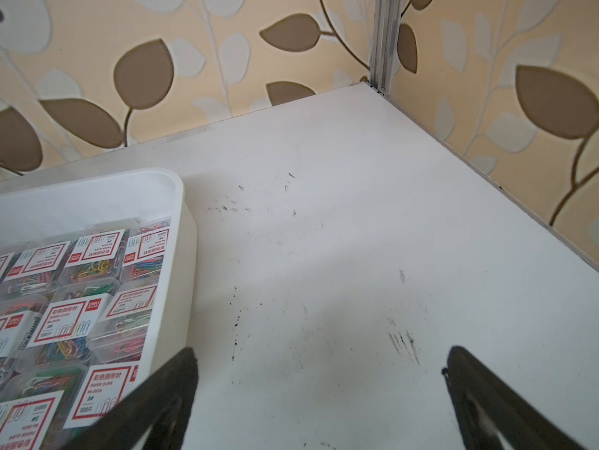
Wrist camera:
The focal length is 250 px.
- Is distance camera to the point at (x=469, y=333) smaller than 4.1 inches? Return a boolean.
- false
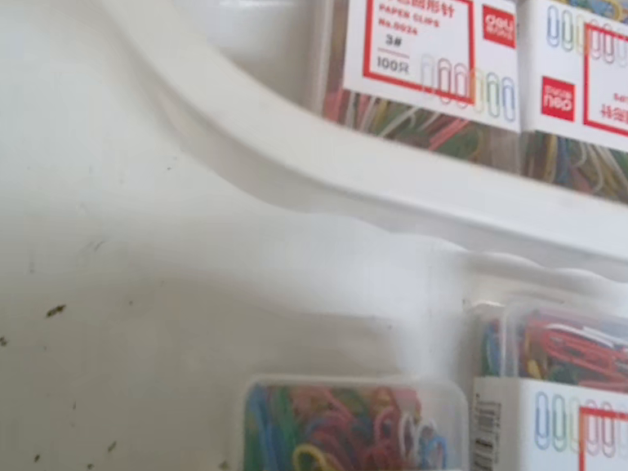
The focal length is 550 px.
- Is distance camera to the point at (x=467, y=375) smaller than 4 inches? Return a boolean.
- false
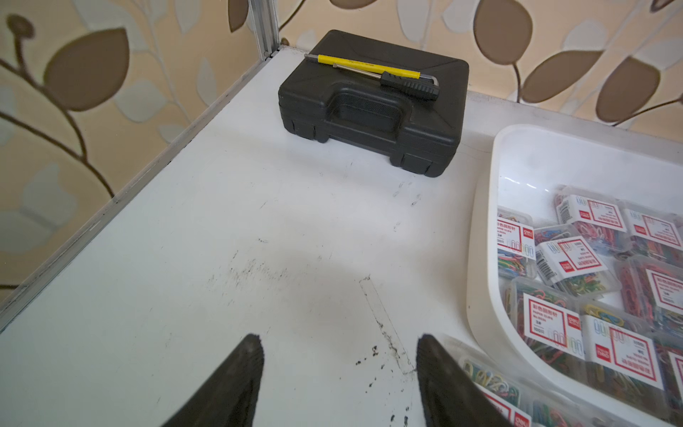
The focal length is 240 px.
- Is distance camera to the point at (x=153, y=410) smaller than 4 inches? Return a boolean.
- false
